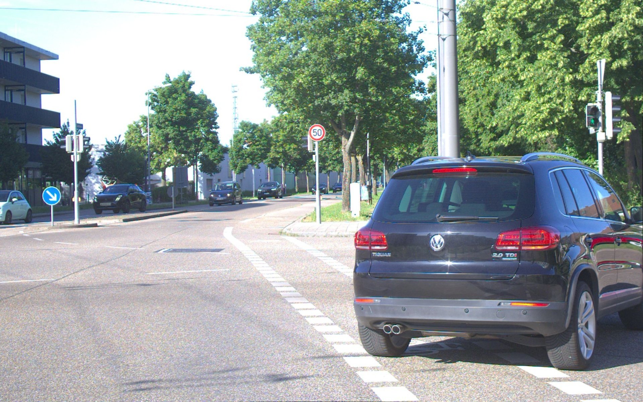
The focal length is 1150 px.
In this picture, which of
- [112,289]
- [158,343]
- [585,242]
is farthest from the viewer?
[112,289]

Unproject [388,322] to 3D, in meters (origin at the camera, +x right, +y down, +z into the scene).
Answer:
(0.50, 0.91, 8.39)

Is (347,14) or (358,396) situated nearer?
(358,396)

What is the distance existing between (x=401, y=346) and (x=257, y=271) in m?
9.00

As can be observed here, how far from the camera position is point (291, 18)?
49.4 m

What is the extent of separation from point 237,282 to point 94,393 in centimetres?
828

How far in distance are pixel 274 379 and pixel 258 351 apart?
4.71 ft

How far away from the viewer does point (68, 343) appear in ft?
34.2

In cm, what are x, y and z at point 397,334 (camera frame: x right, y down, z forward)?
(58, 101, 850)

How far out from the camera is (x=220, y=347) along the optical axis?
10.2 m

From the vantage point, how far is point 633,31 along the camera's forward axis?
29.1 meters

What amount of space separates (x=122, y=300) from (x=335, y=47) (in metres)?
34.3

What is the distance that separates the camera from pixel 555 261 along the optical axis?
8.10m

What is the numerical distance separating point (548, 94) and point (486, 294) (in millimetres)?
23554

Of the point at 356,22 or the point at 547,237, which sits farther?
the point at 356,22

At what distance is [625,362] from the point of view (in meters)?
9.33

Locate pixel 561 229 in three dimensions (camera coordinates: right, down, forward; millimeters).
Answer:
(1764, 234, 8343)

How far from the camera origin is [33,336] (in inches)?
434

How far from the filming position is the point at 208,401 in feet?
25.6

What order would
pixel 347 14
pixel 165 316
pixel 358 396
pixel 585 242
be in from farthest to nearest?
pixel 347 14 → pixel 165 316 → pixel 585 242 → pixel 358 396

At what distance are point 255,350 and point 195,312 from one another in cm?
322

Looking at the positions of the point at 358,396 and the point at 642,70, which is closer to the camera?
the point at 358,396

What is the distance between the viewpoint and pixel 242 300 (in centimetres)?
1412
